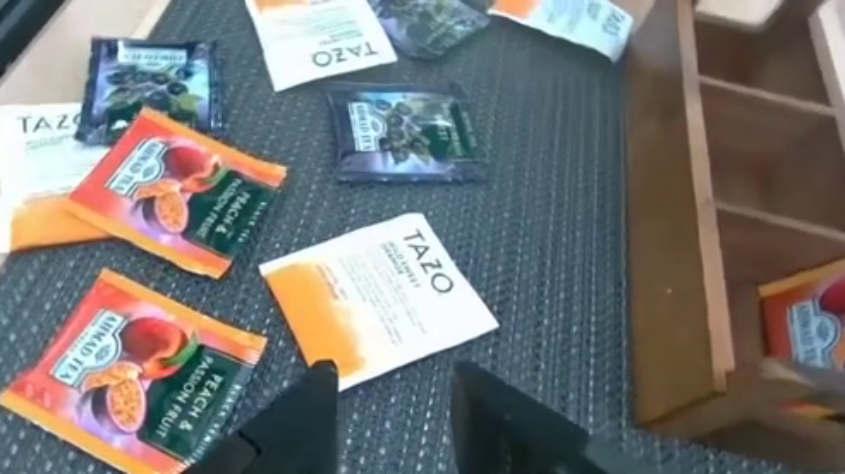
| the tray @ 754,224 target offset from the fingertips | 156mm to the right / 9mm up / 126mm forward |
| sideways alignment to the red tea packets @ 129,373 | 89mm to the left |
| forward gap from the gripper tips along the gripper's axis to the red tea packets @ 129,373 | 90mm |
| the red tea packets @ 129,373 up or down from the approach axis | down |
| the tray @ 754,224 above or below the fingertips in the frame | above |
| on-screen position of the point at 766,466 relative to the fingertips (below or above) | below |
